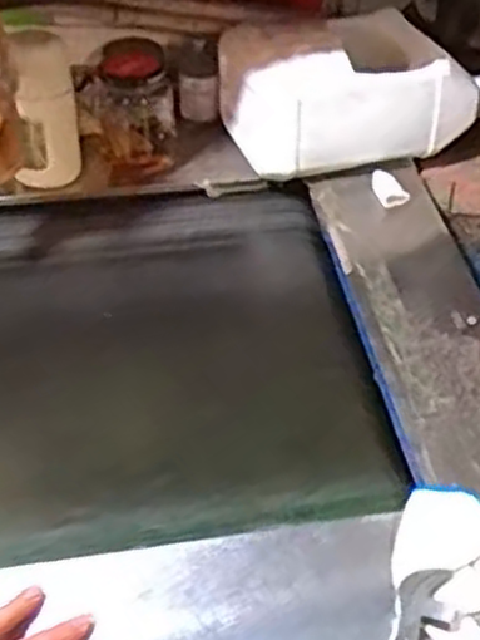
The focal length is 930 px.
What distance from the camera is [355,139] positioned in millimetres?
1050

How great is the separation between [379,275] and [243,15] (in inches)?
14.44

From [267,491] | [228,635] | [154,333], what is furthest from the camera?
[154,333]

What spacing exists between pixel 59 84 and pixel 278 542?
0.548 m

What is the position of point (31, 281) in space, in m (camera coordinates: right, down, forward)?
(-0.207, -0.037, 0.955)

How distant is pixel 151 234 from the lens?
3.302 feet

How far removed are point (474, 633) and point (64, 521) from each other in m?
0.323

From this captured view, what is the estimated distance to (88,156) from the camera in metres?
1.084

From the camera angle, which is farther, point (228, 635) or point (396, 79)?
point (396, 79)

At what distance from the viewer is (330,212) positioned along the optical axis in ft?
3.359

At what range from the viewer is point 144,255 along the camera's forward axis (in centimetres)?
98.9

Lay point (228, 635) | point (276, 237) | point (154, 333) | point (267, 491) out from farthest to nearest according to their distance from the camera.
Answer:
point (276, 237) > point (154, 333) > point (267, 491) > point (228, 635)

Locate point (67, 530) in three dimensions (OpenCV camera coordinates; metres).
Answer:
(-0.133, 0.163, 0.730)

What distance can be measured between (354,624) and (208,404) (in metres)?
0.254

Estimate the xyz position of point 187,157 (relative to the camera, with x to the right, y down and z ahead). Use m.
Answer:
(-0.060, -0.189, 1.106)

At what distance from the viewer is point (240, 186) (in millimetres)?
1067

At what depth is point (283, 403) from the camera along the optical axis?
82.0 centimetres

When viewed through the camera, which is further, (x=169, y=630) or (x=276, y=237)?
(x=276, y=237)

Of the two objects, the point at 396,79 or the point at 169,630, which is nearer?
the point at 169,630

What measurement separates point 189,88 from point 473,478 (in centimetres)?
60.4

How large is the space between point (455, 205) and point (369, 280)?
233 mm

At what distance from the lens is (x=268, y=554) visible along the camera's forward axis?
683mm

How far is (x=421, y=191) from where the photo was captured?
106.8 centimetres
